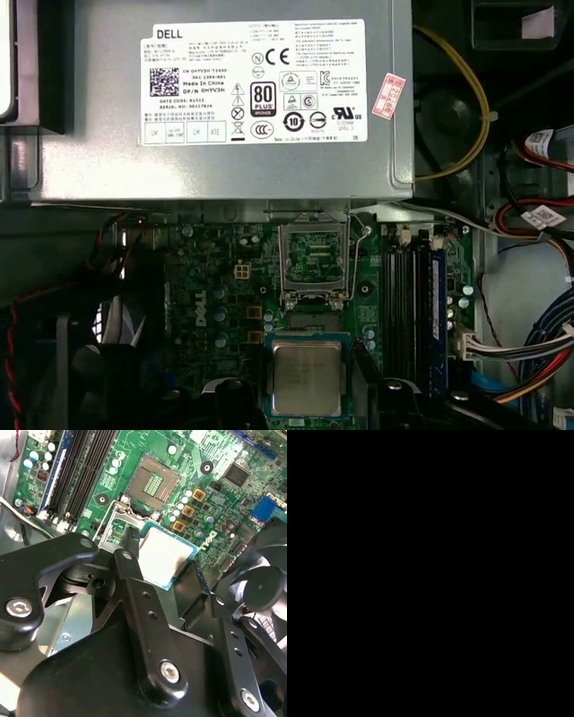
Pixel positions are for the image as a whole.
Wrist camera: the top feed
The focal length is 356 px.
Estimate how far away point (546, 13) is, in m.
0.12
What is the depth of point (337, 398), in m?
0.15
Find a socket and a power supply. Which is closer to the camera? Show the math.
Socket: at (314, 254), depth ≈ 26.2 cm
Power supply: at (225, 100), depth ≈ 12.1 cm
Compare the depths: 12.1 < 26.2
Answer: power supply
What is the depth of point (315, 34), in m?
0.12
